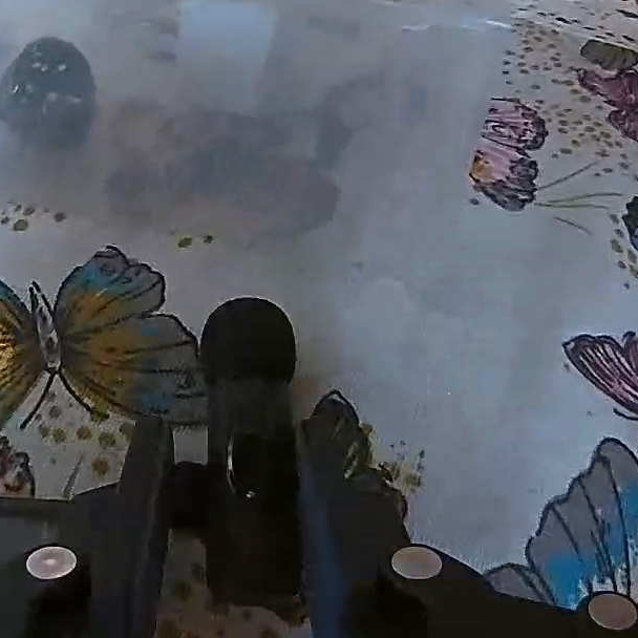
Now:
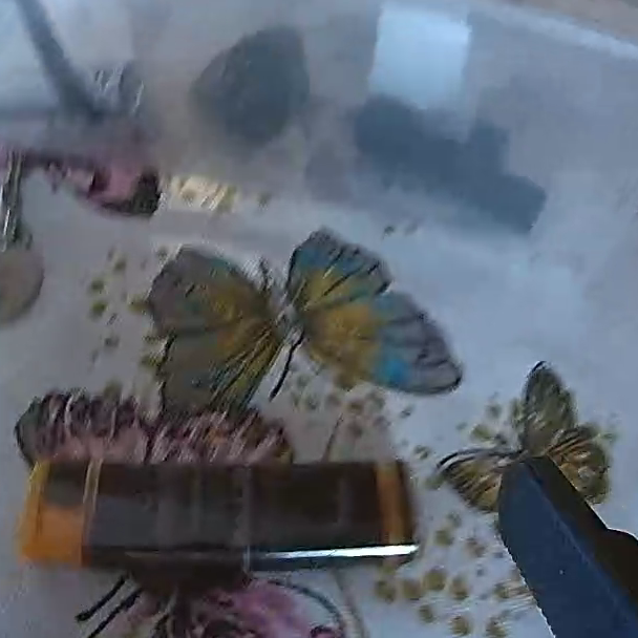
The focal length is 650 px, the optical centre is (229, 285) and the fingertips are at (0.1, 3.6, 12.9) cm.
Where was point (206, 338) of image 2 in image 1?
out of view
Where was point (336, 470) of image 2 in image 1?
[64, 506]
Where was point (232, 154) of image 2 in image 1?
[31, 172]
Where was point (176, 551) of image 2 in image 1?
out of view
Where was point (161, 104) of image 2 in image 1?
out of view
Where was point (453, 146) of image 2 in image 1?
[261, 146]
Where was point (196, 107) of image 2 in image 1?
out of view
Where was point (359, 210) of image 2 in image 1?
[157, 223]
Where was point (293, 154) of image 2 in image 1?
[93, 168]
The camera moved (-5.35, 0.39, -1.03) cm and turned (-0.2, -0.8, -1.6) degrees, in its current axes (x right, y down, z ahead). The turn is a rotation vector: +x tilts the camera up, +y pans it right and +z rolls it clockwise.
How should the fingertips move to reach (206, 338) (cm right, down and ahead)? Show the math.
In image 1: out of view, so can't triangulate
Estimated depth ~ 15.5 cm
Right of the camera = (x - centre x) * depth / focal length = (206 - 229) * 15.5 / 650 = -0.5 cm
Down from the camera = (y - centre y) * depth / focal length = (338 - 285) * 15.5 / 650 = 1.3 cm
From the fingertips = (right, down, depth) - fingertips = (-0.5, 1.3, 15.5) - (0.1, 3.6, 12.9) = (-0.6, -2.3, 2.6) cm
Is that point where the fingertips would close? no
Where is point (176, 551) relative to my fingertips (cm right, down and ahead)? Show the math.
In image 1: out of view, so can't triangulate
Estimated depth ~ 11.5 cm
Right of the camera ~ -1.0 cm
Down from the camera ~ 5.0 cm
From the fingertips = (right, down, depth) - fingertips = (-1.0, 5.0, 11.5) - (0.1, 3.6, 12.9) = (-1.1, 1.4, -1.4) cm
Is that point where the fingertips would close? yes
